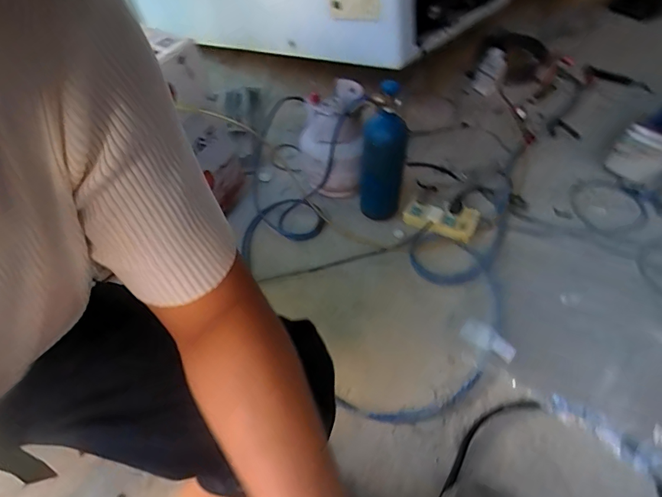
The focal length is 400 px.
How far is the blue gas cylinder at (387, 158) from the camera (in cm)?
97.1
